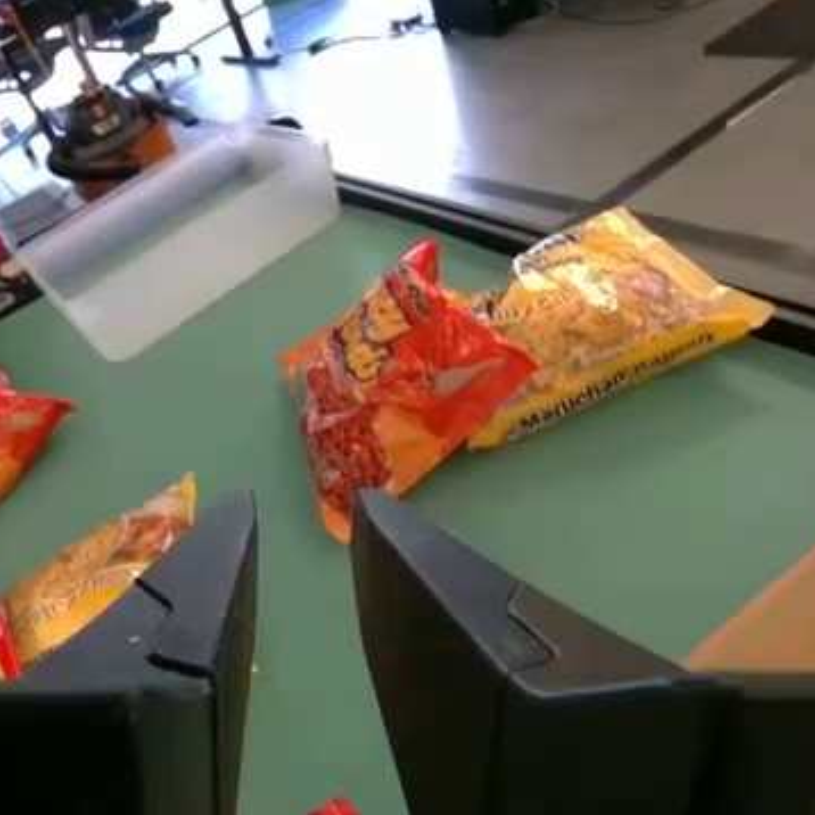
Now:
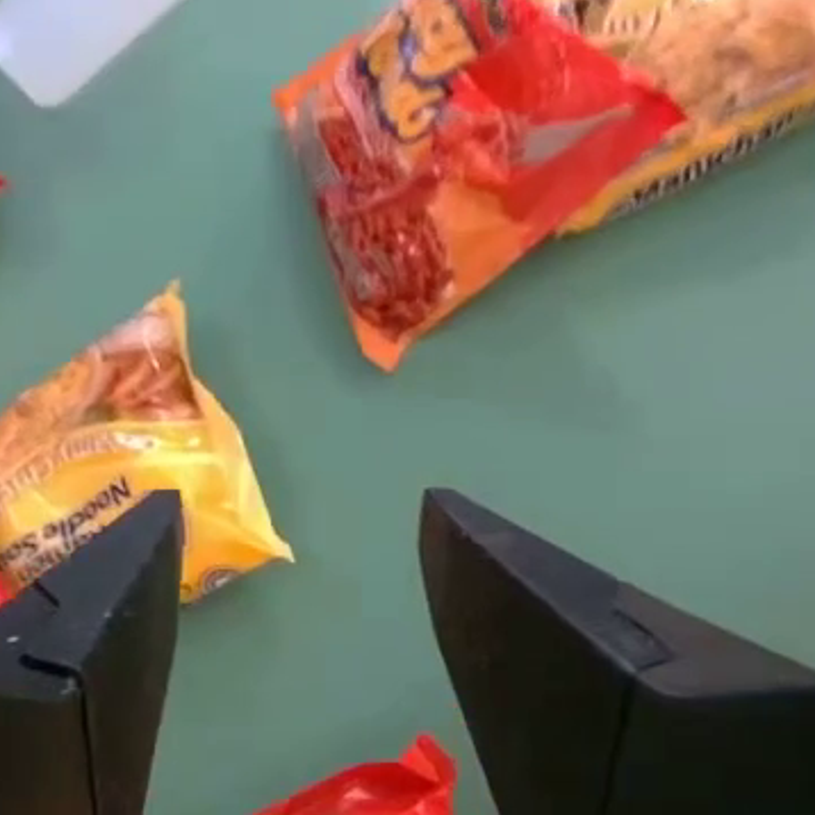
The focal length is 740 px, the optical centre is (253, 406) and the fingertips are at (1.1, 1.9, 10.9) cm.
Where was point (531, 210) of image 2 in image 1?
[446, 428]
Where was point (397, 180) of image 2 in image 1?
[353, 406]
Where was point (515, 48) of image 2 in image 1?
[432, 324]
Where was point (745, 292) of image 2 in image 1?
[598, 491]
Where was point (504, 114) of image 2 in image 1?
[425, 364]
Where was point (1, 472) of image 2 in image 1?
[39, 601]
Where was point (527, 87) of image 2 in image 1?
[438, 346]
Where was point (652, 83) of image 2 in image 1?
[521, 347]
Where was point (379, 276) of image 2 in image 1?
[339, 473]
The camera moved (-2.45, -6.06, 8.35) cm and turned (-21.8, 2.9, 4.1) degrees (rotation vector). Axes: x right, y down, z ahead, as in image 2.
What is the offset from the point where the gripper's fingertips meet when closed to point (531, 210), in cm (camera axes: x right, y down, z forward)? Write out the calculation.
In image 1: (446, 428)
Lens distortion: small
Without the rotation = (446, 428) rotated by (21.8, -2.9, -4.1) degrees = (408, 123)
Disparity in x = 408 - 531 = -123 px
Pixels from centre = 408 - 253 = 155 px
Depth = (focal length · move right - pixels from centre · move ahead) / disparity = (740 · (-2.45) - 155 · 8.35) / (-123) = (-1813 - 1294.25) / (-123) = -3107.25 / (-123) = 25.3 cm
Right of the camera = (x - centre x) · depth / focal length = (531 - 253) · 25.3 / 740 = 9.5 cm
Down from the camera = (y - centre y) · depth / focal length = (210 - 406) · 25.3 / 740 = -6.7 cm
Offset = (right, down, depth) - fingertips = (9.5, -6.7, 25.3) - (1.1, 1.9, 10.9) = (8.4, -8.6, 14.4) cm
Would closing now pinch that exact spot? no
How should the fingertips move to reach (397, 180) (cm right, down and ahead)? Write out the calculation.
In image 1: (353, 406)
Lens distortion: small
Without the rotation = (353, 406) rotated by (21.8, -2.9, -4.1) degrees = (310, 104)
Disparity in x = 310 - 397 = -87 px
Pixels from centre = 310 - 253 = 57 px
Depth = (focal length · move right - pixels from centre · move ahead) / disparity = (740 · (-2.45) - 57 · 8.35) / (-87) = (-1813 - 475.95) / (-87) = -2288.95 / (-87) = 26.3 cm
Right of the camera = (x - centre x) · depth / focal length = (397 - 253) · 26.3 / 740 = 5.1 cm
Down from the camera = (y - centre y) · depth / focal length = (180 - 406) · 26.3 / 740 = -8.0 cm
Offset = (right, down, depth) - fingertips = (5.1, -8.0, 26.3) - (1.1, 1.9, 10.9) = (4.0, -9.9, 15.4) cm
Would closing now pinch that exact spot? no
